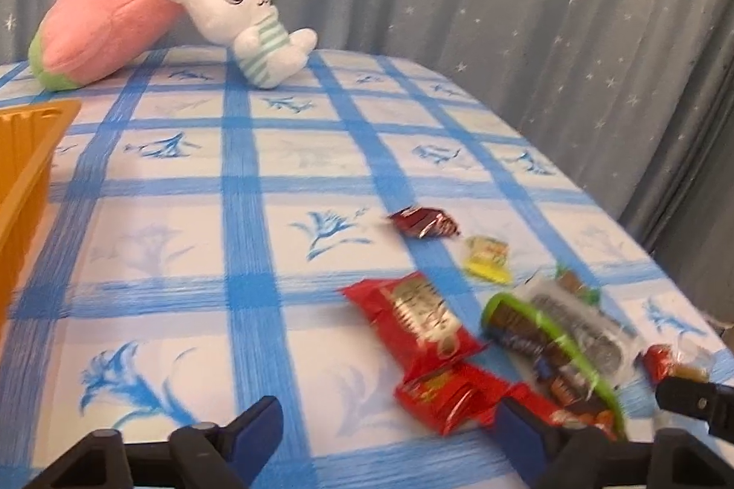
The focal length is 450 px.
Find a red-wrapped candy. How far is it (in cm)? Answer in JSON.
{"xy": [409, 314], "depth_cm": 20.8}
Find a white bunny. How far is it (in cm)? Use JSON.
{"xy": [231, 9], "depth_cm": 36.9}
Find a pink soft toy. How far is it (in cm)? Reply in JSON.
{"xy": [103, 20], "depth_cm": 33.0}
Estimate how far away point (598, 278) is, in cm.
32.4
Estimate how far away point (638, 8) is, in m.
0.779
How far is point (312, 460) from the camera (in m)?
0.172
